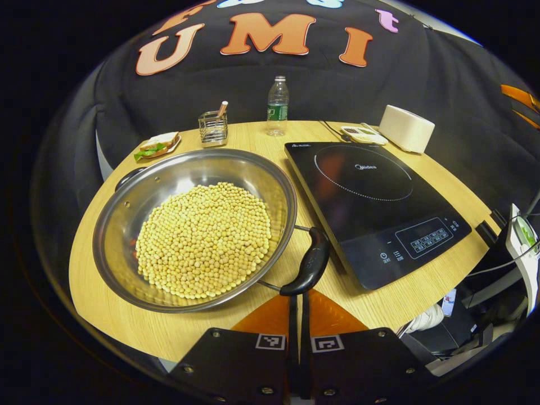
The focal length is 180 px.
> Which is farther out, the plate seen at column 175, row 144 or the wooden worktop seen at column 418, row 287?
The plate is the more distant one.
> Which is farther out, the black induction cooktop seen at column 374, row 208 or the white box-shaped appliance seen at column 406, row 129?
The white box-shaped appliance is the more distant one.
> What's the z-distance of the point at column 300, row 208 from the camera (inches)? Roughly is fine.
Approximately 11 in.
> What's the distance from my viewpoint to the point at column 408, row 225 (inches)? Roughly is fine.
Depth: 8 in.
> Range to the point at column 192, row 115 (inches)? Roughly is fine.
Approximately 27 in.
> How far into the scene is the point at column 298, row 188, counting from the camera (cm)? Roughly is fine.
Estimated at 33 cm.
